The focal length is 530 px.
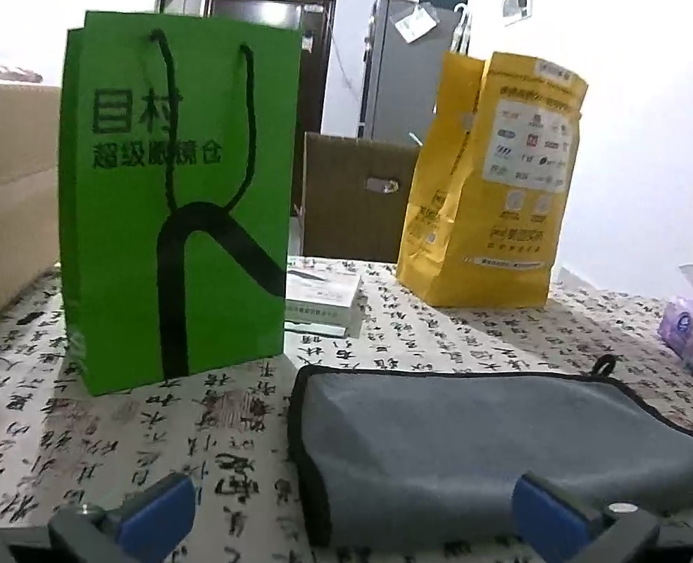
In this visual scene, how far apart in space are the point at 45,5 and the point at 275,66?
9.158 feet

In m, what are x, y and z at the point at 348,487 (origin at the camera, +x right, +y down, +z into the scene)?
(0.001, 0.101, 0.246)

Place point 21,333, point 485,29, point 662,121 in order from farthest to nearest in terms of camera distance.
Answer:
1. point 485,29
2. point 662,121
3. point 21,333

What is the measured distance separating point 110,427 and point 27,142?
32.6cm

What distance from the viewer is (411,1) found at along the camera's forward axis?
289.8 cm

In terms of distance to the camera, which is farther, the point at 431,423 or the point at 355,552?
the point at 431,423

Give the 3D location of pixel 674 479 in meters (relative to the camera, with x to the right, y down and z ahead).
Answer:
(0.210, 0.120, 0.270)

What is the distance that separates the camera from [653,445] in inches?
12.22

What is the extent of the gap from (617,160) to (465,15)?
199.7 centimetres

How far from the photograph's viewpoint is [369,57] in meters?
3.090

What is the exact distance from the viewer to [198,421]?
0.333 m

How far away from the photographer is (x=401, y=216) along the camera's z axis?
4.394 ft

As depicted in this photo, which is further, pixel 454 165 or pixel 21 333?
pixel 454 165

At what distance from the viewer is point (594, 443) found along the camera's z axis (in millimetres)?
317

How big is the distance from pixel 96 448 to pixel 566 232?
1717 millimetres

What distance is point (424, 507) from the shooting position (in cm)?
24.0

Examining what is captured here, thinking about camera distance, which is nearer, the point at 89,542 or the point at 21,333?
the point at 89,542

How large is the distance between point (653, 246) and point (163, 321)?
4.193ft

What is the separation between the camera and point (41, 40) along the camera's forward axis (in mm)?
2267

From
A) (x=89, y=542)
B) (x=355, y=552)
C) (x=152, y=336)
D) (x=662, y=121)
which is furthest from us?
(x=662, y=121)

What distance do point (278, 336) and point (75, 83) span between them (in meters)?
0.260

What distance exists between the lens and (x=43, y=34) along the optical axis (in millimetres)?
2260

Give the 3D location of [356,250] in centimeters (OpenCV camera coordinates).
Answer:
(2.6, -8.1, 135.1)
